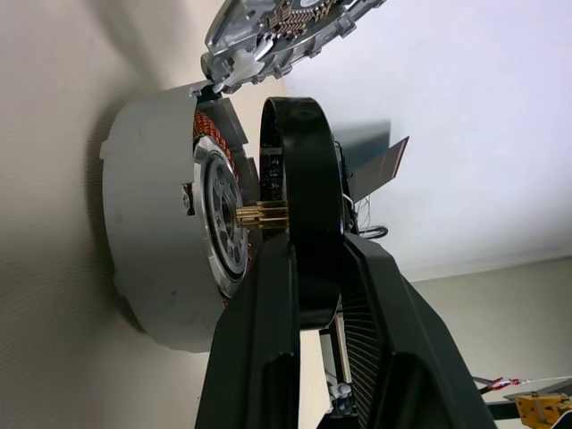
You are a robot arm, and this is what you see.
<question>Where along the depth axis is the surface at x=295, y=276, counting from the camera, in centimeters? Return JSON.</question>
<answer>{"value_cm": 7.4}</answer>
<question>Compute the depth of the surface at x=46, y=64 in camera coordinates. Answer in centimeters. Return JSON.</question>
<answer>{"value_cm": 8.6}</answer>
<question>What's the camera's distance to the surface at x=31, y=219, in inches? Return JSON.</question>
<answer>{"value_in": 3.0}</answer>
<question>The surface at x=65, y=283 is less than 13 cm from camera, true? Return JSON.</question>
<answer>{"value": true}</answer>
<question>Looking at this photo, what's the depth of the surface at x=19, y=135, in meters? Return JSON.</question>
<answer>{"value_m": 0.075}</answer>
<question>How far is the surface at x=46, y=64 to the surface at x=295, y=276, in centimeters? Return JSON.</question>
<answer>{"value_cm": 8.0}</answer>
